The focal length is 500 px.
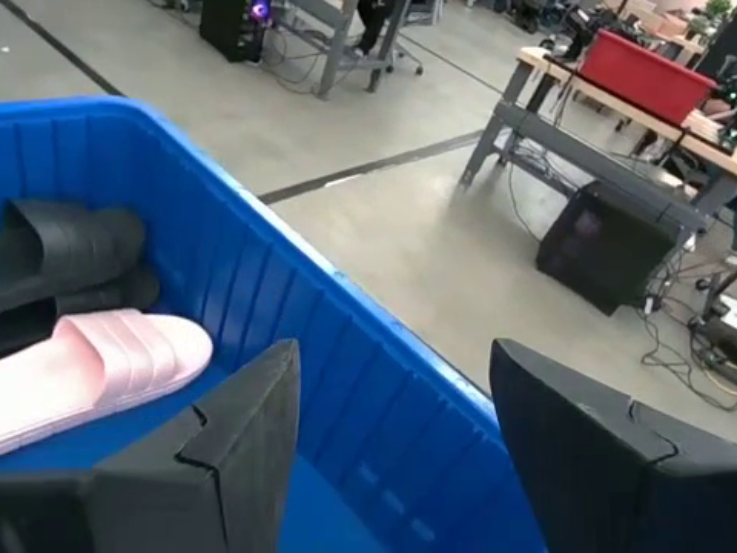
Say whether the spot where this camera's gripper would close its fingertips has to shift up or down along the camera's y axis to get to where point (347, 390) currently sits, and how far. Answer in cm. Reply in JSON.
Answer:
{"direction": "down", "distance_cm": 7.7}

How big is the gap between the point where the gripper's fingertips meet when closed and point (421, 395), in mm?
273

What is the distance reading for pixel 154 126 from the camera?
50.3 cm

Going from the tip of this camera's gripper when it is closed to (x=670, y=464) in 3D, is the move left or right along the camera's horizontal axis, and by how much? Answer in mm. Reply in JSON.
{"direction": "right", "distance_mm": 27}

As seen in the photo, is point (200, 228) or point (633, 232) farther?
point (633, 232)

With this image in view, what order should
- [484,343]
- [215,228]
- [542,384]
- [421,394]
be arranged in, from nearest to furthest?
[542,384] → [421,394] → [215,228] → [484,343]

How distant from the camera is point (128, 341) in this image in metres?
0.457

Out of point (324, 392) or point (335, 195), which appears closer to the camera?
point (324, 392)

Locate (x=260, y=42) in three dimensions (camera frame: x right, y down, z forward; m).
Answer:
(-0.774, -1.672, 3.544)

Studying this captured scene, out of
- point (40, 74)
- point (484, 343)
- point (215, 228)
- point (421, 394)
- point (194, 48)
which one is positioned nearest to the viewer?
point (421, 394)

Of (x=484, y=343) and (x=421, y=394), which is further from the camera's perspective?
(x=484, y=343)

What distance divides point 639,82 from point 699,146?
41.3 cm

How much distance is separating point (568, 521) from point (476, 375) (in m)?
1.955

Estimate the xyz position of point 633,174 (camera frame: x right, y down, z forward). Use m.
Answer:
(1.320, -0.509, 2.506)

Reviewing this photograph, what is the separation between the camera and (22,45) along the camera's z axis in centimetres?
277.2

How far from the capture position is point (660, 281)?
2.640m

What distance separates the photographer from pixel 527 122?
2823 mm

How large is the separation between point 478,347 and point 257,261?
1751 mm

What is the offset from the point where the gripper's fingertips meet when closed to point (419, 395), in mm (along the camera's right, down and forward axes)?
(29, 70, 263)

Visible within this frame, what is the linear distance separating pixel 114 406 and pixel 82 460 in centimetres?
5.1

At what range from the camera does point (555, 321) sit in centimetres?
239.9

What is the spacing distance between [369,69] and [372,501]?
416.6 cm

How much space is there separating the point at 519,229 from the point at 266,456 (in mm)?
3042

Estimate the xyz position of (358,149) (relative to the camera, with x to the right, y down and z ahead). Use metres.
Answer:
(-0.063, -0.780, 3.088)

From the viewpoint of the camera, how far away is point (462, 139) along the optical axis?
12.393 feet

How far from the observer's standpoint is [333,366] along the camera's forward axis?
1.385ft

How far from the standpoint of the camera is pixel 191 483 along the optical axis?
0.049m
